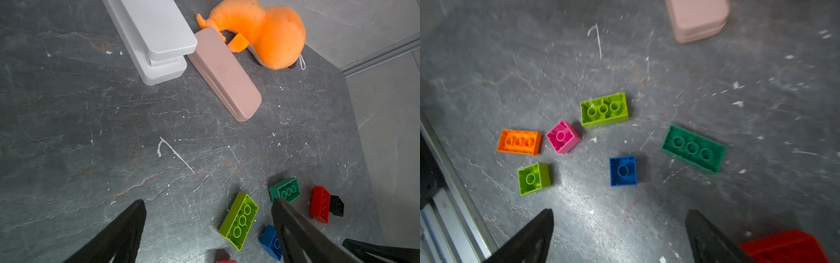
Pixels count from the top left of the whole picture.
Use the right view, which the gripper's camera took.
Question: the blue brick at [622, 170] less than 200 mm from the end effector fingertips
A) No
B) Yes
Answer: B) Yes

